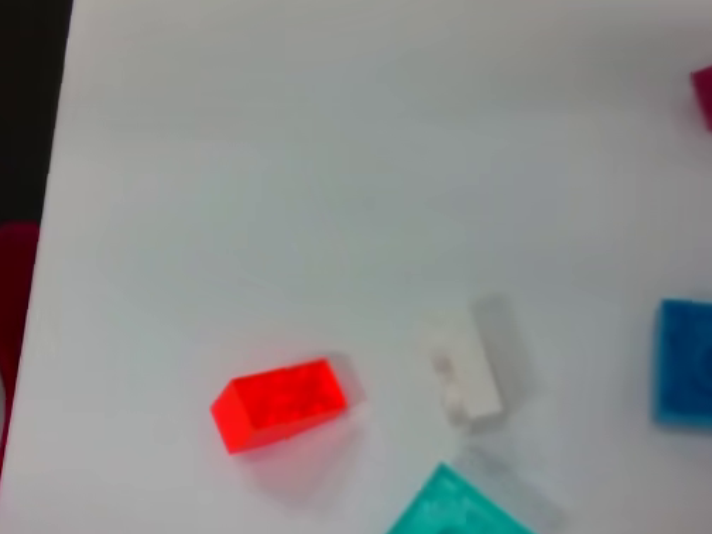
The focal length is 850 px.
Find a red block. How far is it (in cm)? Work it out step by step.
Position in the image: (271, 406)
Edge pixels: (218, 423), (337, 381)
Size in the image = sqrt((337 - 218)**2 + (423 - 381)**2) = 126 px
Real size ~ 3.5 cm
Depth = focal length * real size / size in the image = 850 * 3.5 / 126 = 23.6 cm
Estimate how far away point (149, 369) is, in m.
0.256
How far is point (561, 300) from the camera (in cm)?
24.3
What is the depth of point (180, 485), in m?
0.244
